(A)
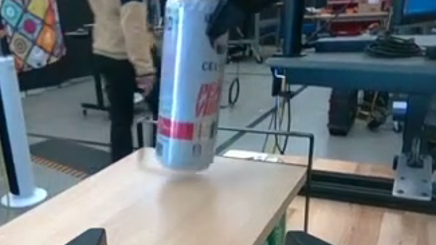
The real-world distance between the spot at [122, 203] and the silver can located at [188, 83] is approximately 11.9cm.
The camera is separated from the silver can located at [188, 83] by 37.9cm.
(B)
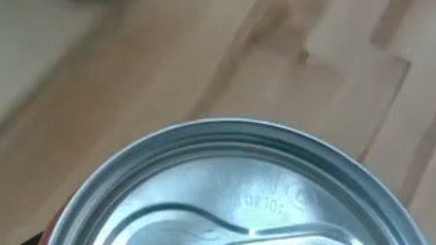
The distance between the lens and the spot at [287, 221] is 7.0cm.
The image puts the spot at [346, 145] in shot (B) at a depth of 35.5cm.
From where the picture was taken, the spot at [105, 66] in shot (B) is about 35.1cm away.
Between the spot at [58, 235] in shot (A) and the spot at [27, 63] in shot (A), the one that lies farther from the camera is the spot at [27, 63] in shot (A).
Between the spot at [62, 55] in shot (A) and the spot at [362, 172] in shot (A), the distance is 549.3cm.
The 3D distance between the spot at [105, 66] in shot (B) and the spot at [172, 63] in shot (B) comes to 5.5cm.
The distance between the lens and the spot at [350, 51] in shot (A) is 120.8cm.
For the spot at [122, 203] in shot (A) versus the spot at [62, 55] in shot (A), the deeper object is the spot at [62, 55] in shot (A).
